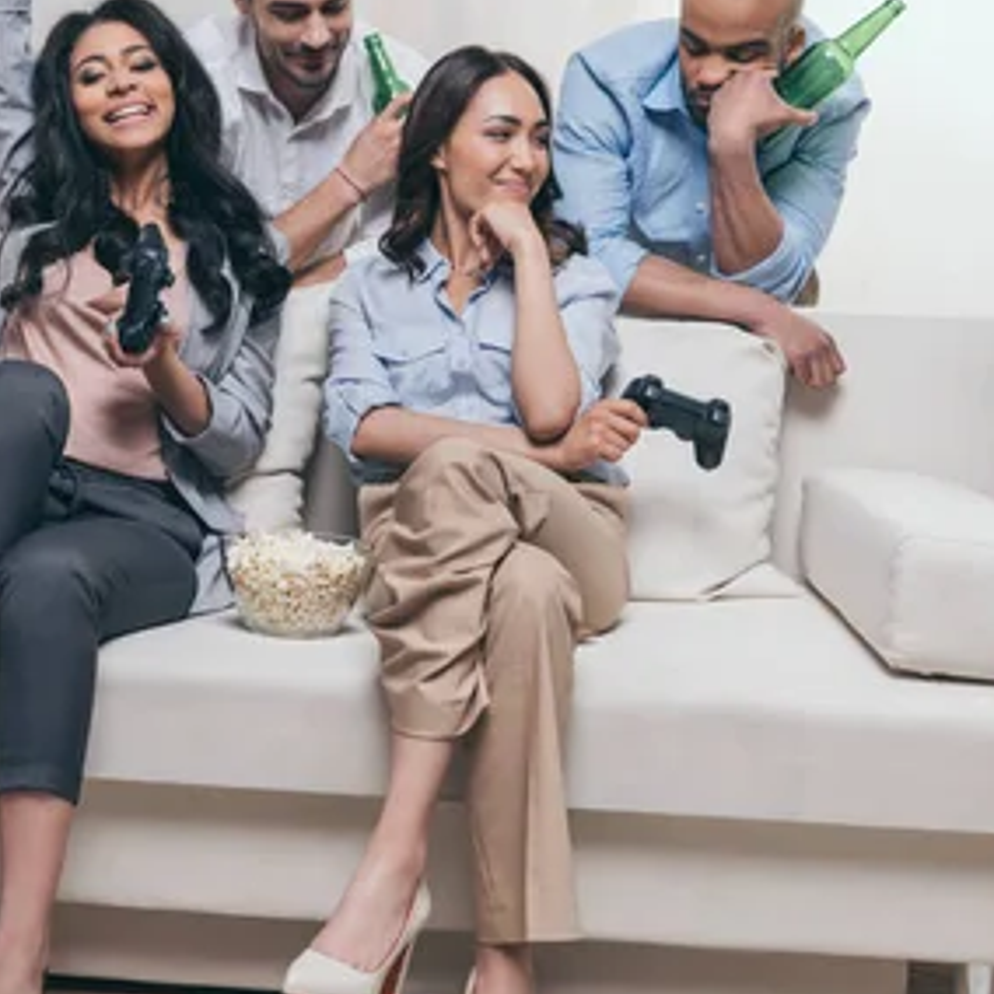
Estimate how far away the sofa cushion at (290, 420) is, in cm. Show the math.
Edge pixels: (308, 284), (263, 531)
True size ≈ 28.3 cm
Size in the image = √((308 - 263)² + (531 - 284)²) = 251 px
Focal length ≈ 1970 px
Depth = focal length · true size / size in the image = 1970 · 28.3 / 251 = 222.1 cm
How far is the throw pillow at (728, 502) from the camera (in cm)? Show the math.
Edge pixels: (700, 323), (700, 599)
True size ≈ 31.0 cm
Size in the image = 599 - 323 = 276 px
Depth = focal length · true size / size in the image = 1970 · 31.0 / 276 = 221.3 cm
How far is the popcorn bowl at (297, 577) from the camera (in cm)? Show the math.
Edge pixels: (228, 576), (368, 576)
True size ≈ 13.6 cm
Size in the image = 368 - 228 = 140 px
Depth = focal length · true size / size in the image = 1970 · 13.6 / 140 = 191.4 cm
